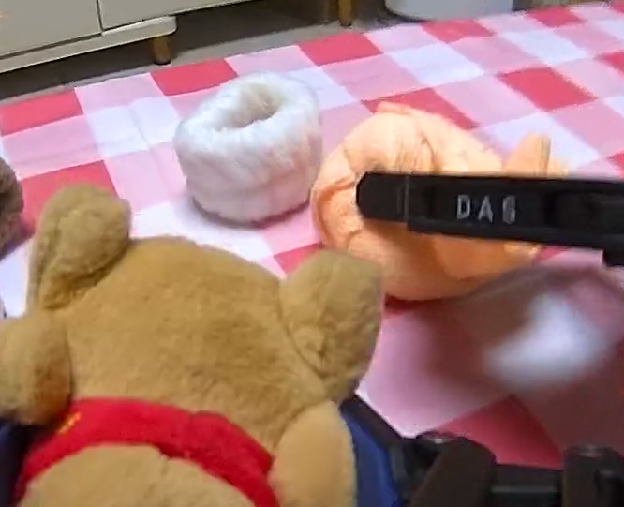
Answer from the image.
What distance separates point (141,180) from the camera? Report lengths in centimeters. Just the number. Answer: 35.1
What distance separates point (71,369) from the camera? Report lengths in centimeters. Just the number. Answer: 11.6
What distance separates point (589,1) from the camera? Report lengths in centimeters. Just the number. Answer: 180.3
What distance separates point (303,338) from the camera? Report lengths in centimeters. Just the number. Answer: 12.6
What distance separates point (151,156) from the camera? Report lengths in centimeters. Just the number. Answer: 36.8
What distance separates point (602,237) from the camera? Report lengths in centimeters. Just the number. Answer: 16.6
